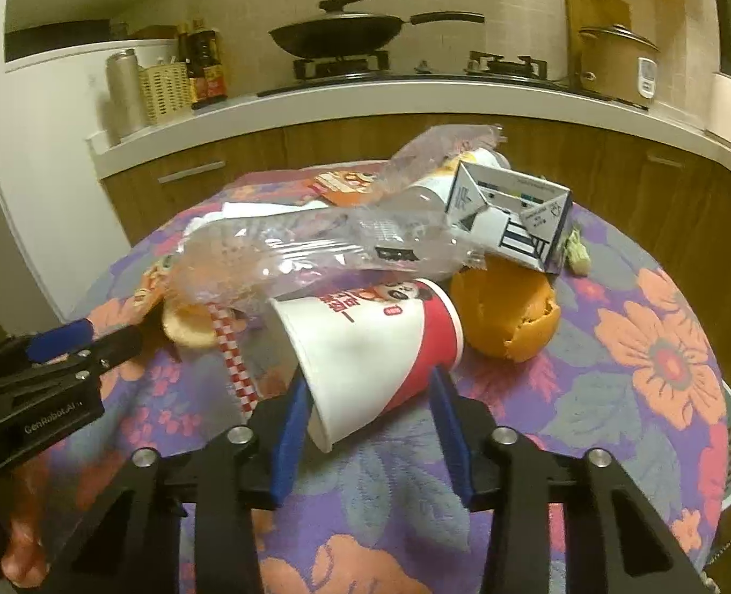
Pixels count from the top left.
* **3D distance between the spot at pixel (577, 447) and the spot at pixel (582, 358):** 61 mm.
* **measured depth of the spot at pixel (355, 288):** 134 mm.
* **depth reading for the spot at pixel (577, 447):** 129 mm.
* **camera range to the spot at pixel (210, 512):** 49 mm.
* **estimated 3D distance, the spot at pixel (463, 290) to the spot at pixel (364, 423):** 88 mm.
* **distance from camera to the spot at pixel (463, 290):** 171 mm.
* **the spot at pixel (210, 512) ↔ the spot at pixel (550, 42) distance:** 1320 mm.
